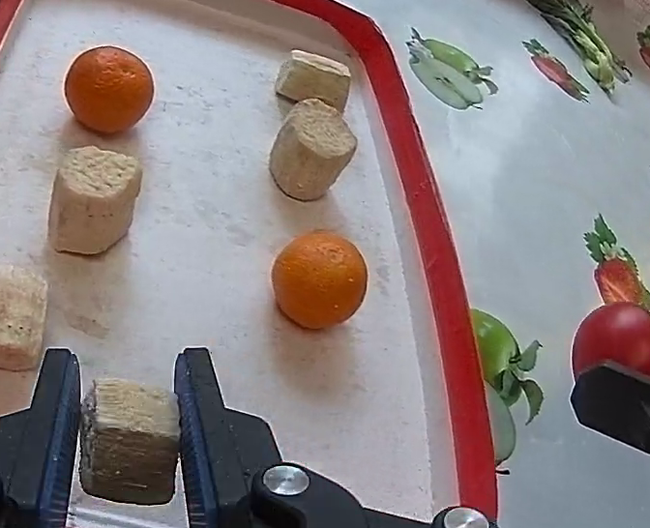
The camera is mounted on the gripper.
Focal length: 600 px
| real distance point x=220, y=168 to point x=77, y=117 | 6 centimetres. |
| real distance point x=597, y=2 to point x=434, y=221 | 66 centimetres. |
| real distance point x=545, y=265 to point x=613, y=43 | 55 centimetres. |
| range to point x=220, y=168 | 25 centimetres. |
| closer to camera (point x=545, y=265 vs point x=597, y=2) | Point x=545, y=265. |
